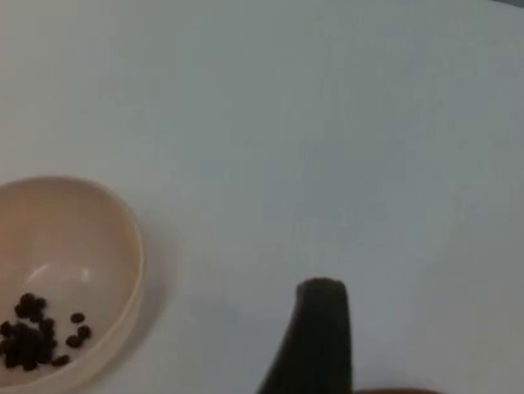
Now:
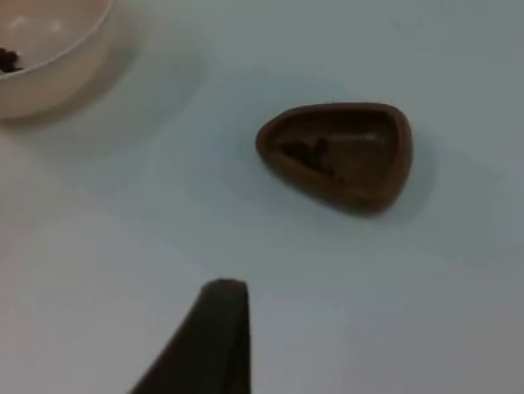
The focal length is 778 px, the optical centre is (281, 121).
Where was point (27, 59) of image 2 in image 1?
[54, 307]
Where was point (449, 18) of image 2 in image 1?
[498, 256]
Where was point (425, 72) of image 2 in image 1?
[475, 331]
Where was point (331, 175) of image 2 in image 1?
out of view
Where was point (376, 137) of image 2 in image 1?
out of view
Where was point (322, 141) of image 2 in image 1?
out of view
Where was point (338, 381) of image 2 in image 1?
out of view
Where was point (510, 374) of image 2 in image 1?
out of view
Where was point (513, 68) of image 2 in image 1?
out of view
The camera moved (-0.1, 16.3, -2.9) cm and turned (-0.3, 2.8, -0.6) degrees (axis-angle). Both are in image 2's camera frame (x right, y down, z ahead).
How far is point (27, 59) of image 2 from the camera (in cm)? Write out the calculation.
In image 1: (54, 307)
Lens distortion: small
Without the rotation = (54, 307) rotated by (0.3, -2.8, 0.6) degrees = (10, 303)
Parallax in y = 303 - 59 = 244 px
Pixels from centre = 303 - 121 = 182 px
Depth = (focal length * move down - pixels from centre * move ahead) / parallax = (778 * 16.3 - 182 * (-2.9)) / 244 = (12681.4 - (-527.8)) / 244 = 13209.2 / 244 = 54.1 cm
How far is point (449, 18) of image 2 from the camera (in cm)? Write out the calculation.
In image 1: (498, 256)
Lens distortion: small
Without the rotation = (498, 256) rotated by (0.3, -2.8, 0.6) degrees = (456, 252)
Parallax in y = 252 - 18 = 234 px
Pixels from centre = 252 - 121 = 131 px
Depth = (focal length * move down - pixels from centre * move ahead) / parallax = (778 * 16.3 - 131 * (-2.9)) / 234 = (12681.4 - (-379.9)) / 234 = 13061.3 / 234 = 55.8 cm
